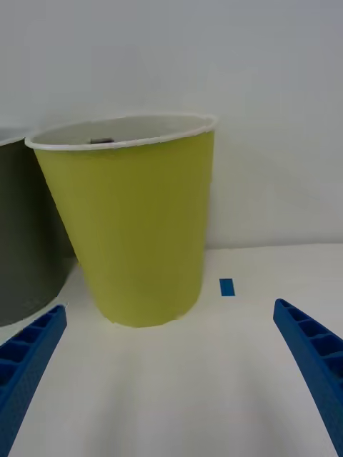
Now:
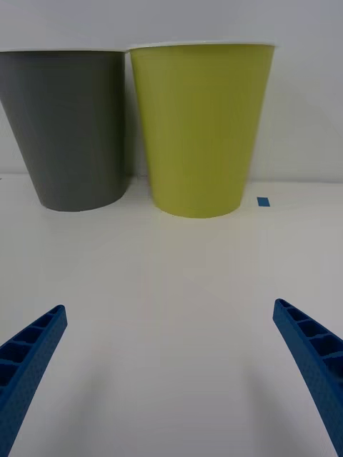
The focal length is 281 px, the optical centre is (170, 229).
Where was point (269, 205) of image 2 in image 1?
[233, 292]
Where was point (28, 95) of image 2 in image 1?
out of view
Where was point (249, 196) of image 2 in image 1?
[210, 275]
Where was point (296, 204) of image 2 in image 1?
[265, 289]
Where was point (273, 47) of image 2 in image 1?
[212, 132]
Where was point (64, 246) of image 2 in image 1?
out of view
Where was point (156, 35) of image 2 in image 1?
[79, 103]
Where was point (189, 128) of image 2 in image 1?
[114, 238]
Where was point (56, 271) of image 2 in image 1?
out of view
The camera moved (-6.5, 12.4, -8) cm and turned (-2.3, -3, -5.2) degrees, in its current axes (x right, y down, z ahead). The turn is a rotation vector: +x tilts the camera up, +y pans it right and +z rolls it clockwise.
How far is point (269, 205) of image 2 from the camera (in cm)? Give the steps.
Same point in image 1: (233, 292)
Lens distortion: small
Corrected for the turn = (233, 292) rotated by (2.3, 3, 5.2) degrees = (242, 287)
Shift in y = 287 − 205 = 82 px
Pixels from centre = 287 − 229 = 58 px
Depth = (focal length × move down − pixels from centre × move ahead) / shift = (281 × 12.4 − 58 × (-8)) / 82 = (3484.4 − (-464)) / 82 = 3948.4 / 82 = 48.2 cm
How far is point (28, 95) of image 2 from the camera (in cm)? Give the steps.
Same point in image 1: out of view, so can't triangulate
Estimated depth ≈ 35.9 cm
